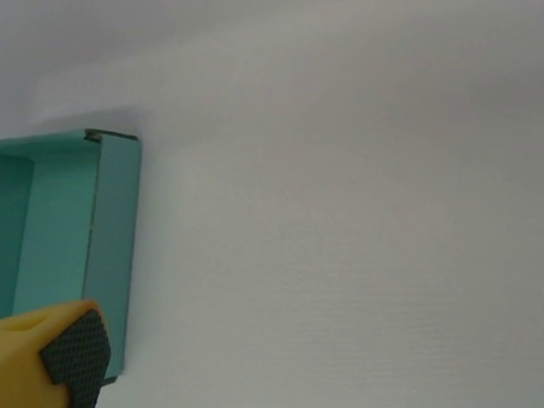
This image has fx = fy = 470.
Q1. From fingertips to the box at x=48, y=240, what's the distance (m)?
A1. Looks like 0.296 m.

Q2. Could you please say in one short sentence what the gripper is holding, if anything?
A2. The gripper does not appear to be holding anything.

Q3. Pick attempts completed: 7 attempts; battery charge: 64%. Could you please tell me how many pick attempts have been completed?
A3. 7 attempts

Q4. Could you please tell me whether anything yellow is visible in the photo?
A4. Yes, there is.

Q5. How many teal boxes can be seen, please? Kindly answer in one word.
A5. One

